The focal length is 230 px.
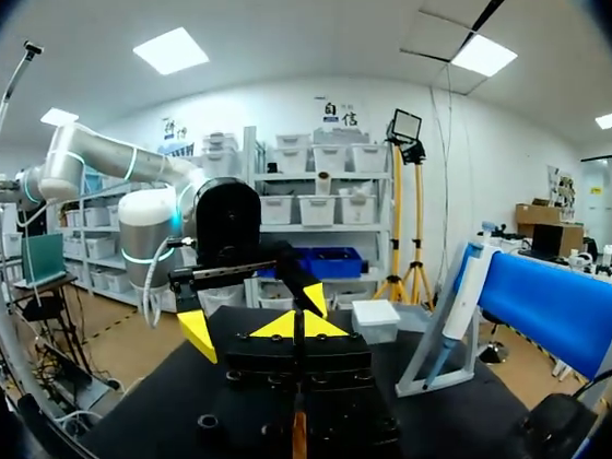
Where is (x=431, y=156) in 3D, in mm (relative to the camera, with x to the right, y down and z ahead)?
(1394, -806, 2207)

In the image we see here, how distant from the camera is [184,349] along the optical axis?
43.9 cm

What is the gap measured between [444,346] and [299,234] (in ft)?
7.18

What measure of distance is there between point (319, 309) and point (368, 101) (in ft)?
8.59

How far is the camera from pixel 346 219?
1.83 metres

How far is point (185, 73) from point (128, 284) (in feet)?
8.75

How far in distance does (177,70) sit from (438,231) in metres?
3.39

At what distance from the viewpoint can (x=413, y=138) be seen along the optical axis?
1613 millimetres

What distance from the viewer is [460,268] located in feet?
0.90

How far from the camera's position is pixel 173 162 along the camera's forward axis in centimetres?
59.6

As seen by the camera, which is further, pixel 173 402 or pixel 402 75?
pixel 402 75

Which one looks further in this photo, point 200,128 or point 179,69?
point 200,128

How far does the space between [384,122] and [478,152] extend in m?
1.31

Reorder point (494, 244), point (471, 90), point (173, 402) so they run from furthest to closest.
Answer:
point (471, 90) > point (494, 244) > point (173, 402)

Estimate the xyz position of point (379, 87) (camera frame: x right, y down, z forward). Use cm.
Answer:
(85.4, -162.2, 219.4)

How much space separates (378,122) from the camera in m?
2.23

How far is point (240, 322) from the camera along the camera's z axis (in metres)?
0.62

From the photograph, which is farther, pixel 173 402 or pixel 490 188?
pixel 490 188

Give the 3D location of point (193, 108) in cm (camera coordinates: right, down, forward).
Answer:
(-138.9, -151.1, 234.9)

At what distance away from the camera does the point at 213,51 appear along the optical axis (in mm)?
1627

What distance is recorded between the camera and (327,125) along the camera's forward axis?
7.450ft

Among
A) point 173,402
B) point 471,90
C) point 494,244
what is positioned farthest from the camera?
point 471,90

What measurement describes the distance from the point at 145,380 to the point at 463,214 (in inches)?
115.60
